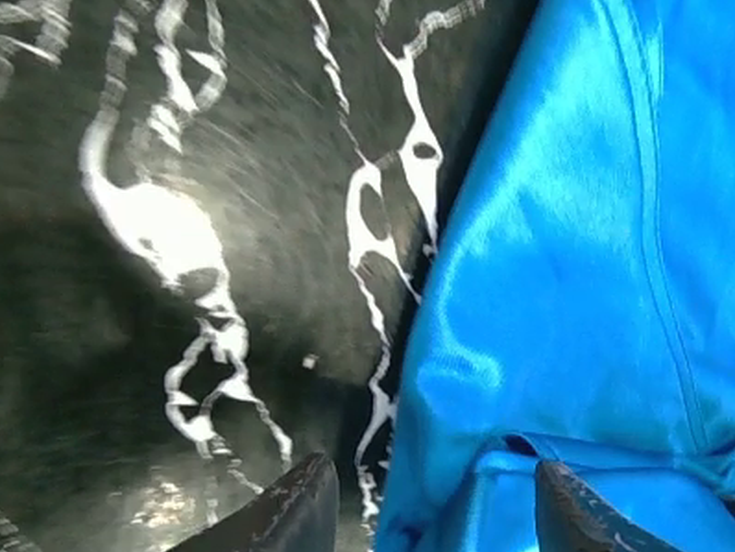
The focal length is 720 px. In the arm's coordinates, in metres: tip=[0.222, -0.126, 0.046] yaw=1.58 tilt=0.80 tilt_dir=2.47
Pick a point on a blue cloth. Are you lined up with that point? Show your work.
Blue cloth: pixel (687, 303)
Spot straight below the gripper: (354, 423)
Error right in the image: about 0.118 m
Error up in the image: about 0.022 m
Image right, in the arm's axes = (cos(yaw), sin(yaw)) = (cos(1.58), sin(1.58)) = (-0.009, 1.000)
Image up, in the arm's axes = (-sin(yaw), cos(yaw)) = (-1.000, -0.009)
Move = error right * image right + error up * image up = 0.118 * (-0.009, 1.000) + 0.022 * (-1.000, -0.009) = (-0.023, 0.118) m
New position = tip + move = (0.222, -0.126) + (-0.023, 0.118) = (0.199, -0.008) m
Length of the move = sqrt((-0.023)^2 + 0.118^2) = 0.120 m
Lined up (within 0.02 m)? 0.120 >= 0.02, so no
